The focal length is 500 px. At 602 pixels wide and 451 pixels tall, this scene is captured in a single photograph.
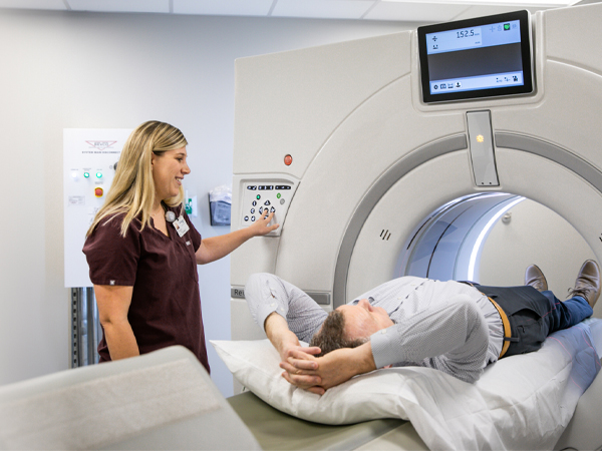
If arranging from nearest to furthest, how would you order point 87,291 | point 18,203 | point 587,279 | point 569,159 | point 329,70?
point 18,203 → point 569,159 → point 329,70 → point 587,279 → point 87,291

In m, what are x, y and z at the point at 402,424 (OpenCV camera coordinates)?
(0.21, 0.41, 1.05)

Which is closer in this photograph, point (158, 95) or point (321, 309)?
point (321, 309)

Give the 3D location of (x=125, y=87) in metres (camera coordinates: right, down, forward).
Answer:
(-1.08, -0.85, 3.06)

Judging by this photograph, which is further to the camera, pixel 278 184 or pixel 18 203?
pixel 278 184

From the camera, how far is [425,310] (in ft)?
3.89

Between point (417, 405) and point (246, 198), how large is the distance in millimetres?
1008

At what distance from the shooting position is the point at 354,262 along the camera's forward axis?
163 centimetres

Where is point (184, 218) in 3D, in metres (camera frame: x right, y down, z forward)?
(-0.38, -0.02, 1.61)

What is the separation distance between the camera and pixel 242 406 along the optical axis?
4.07ft

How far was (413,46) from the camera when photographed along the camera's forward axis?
1.52 meters

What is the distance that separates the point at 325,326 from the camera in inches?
51.0

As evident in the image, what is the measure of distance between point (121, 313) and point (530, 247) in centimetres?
182

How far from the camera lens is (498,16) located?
142 centimetres

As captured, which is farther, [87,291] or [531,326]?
[87,291]

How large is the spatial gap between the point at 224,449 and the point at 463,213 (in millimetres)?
1488

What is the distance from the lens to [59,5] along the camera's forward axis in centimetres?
286

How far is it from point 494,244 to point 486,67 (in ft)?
3.92

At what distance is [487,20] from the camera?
56.6 inches

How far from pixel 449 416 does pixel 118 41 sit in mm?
2870

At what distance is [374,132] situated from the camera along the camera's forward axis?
61.8 inches

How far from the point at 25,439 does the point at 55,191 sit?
112 inches

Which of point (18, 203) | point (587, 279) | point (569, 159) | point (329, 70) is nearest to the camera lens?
point (18, 203)
